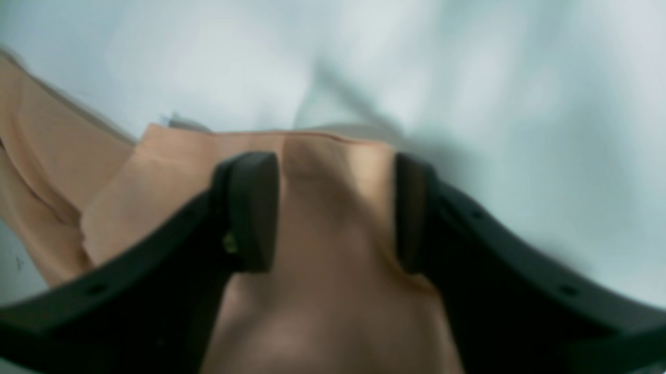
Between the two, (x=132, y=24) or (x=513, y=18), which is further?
(x=132, y=24)

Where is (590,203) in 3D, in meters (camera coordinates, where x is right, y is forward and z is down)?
(0.093, 0.103, 0.006)

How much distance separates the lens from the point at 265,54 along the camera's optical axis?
150 millimetres

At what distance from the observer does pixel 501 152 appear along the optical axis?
11.2cm

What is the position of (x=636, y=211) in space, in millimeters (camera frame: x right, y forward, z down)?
(106, 98, 9)

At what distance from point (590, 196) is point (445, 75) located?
0.230 ft

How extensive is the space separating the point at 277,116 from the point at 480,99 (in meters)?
0.095

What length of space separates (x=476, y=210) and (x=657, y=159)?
76 mm

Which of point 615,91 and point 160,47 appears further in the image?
point 160,47

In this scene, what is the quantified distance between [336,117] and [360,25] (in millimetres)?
42

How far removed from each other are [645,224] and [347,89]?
12.3 cm

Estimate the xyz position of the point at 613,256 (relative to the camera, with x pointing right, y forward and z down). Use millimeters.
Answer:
(101, 102, 25)

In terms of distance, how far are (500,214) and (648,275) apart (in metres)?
0.051

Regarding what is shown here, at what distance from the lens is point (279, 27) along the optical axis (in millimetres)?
145

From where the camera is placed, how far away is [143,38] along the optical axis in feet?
0.601

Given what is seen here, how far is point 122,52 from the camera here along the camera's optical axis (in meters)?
0.191

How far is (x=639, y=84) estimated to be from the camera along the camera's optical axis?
9.5 cm

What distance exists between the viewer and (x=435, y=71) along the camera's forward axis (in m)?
0.119

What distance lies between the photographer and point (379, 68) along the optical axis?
5.02 inches

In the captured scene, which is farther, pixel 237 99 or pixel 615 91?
pixel 237 99

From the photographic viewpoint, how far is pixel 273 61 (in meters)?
0.148
